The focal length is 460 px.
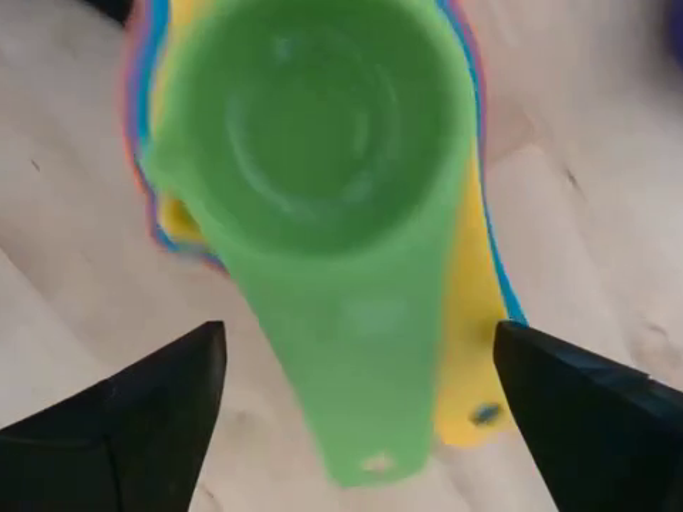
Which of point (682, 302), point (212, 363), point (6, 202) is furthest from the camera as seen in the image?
point (682, 302)

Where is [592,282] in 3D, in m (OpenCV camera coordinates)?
(0.098, 0.010, 0.183)

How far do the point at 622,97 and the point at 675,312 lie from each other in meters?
0.091

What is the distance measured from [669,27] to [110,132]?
193mm

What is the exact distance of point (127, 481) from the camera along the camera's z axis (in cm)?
6.1

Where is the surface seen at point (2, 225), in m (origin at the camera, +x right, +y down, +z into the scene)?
(-0.124, -0.011, 0.162)

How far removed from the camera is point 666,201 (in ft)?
0.577

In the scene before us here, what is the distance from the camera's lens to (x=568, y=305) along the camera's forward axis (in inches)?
7.31

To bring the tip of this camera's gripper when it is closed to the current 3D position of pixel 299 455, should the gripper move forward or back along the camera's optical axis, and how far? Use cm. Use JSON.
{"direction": "forward", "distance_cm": 8.8}

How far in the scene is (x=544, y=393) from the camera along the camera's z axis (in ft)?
0.289

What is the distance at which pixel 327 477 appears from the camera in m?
0.202

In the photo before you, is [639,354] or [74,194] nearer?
[74,194]

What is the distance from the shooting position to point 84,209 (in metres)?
0.163

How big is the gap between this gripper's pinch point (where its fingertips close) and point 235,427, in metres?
0.111

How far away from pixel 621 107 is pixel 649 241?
0.053m

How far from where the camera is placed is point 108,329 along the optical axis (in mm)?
176

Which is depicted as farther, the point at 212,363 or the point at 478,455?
the point at 478,455

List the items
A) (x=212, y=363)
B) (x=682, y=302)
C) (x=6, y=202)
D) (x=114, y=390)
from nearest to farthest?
(x=114, y=390), (x=212, y=363), (x=6, y=202), (x=682, y=302)

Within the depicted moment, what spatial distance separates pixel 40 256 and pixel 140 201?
0.145 ft

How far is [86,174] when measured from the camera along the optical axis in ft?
0.523

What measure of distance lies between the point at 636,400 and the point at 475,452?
0.494 ft

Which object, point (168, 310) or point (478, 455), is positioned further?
point (478, 455)

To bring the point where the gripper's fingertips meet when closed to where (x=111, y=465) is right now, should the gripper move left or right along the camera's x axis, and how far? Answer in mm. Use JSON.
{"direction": "left", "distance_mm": 36}

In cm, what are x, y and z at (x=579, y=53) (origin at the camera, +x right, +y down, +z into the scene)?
(8.1, -6.9, 15.9)

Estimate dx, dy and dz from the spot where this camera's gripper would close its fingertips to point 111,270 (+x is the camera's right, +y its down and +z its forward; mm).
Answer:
(-93, -13, 60)

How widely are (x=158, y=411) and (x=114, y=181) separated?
0.383ft

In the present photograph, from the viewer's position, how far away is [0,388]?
0.180 m
